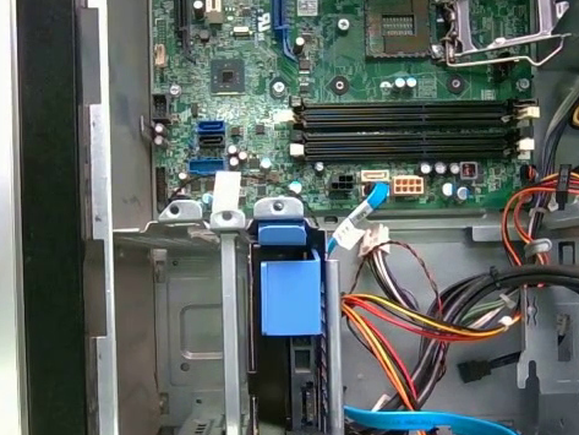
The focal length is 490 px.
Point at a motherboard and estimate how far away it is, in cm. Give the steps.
Pixel: (301, 79)
Endpoints: (151, 90), (531, 90)
Size in the image = 531 − 151 = 380 px
Physical size ≈ 24.7 cm
Distance = focal length × physical size ÷ size in the image = 490 × 24.7 ÷ 380 = 31.9 cm
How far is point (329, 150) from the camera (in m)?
0.305
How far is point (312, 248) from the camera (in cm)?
17.6
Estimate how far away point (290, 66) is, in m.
0.311
